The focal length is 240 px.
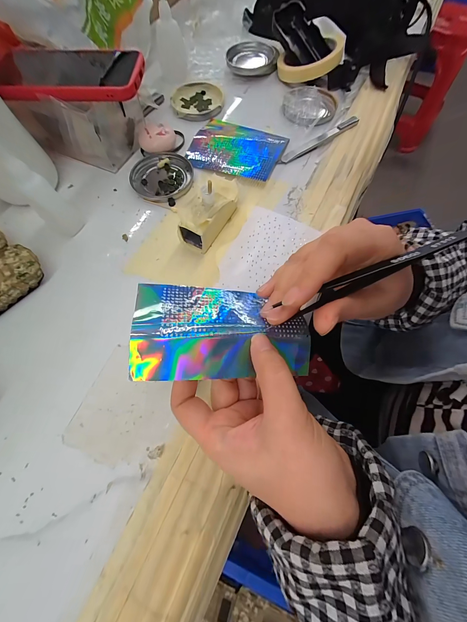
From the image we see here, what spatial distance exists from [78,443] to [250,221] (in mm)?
277

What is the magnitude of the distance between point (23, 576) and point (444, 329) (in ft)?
1.27

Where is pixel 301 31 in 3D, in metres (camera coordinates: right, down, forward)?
(0.109, -0.447, 0.382)

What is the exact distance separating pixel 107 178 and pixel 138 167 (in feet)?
0.14

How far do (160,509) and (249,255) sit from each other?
0.783 ft

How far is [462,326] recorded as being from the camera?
0.653 ft

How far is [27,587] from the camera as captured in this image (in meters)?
0.17

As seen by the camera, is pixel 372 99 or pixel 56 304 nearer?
pixel 56 304

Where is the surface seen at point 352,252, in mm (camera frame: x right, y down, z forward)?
(67, -33, 136)

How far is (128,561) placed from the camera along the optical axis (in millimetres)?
171

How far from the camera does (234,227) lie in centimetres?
28.4

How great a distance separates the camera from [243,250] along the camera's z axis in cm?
27.2

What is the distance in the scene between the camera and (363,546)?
0.11m

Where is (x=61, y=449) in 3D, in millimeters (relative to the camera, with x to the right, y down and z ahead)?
(-143, 114, 200)

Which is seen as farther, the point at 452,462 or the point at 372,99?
the point at 372,99

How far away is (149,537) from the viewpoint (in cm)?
17.4

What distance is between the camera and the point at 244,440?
0.14 meters

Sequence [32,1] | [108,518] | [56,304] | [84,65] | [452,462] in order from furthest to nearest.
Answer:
[84,65] → [32,1] → [56,304] → [108,518] → [452,462]

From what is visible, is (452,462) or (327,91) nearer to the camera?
(452,462)

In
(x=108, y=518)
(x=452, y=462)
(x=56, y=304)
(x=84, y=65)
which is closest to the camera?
(x=452, y=462)

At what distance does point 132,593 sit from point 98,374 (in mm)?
155

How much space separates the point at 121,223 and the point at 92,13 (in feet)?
0.95

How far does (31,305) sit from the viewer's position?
247 mm
